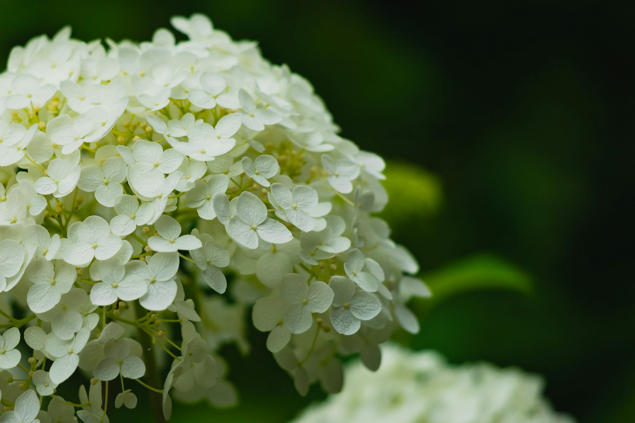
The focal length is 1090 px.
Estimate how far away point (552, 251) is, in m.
0.938
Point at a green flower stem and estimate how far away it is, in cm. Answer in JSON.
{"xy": [157, 405], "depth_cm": 37.9}
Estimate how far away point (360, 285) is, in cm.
36.2
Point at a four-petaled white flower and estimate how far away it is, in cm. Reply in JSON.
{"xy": [255, 224], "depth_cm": 35.2}
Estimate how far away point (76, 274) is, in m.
0.345
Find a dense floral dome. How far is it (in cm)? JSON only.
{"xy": [119, 233], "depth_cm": 34.3}
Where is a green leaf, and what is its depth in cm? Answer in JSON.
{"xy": [478, 277], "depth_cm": 48.4}
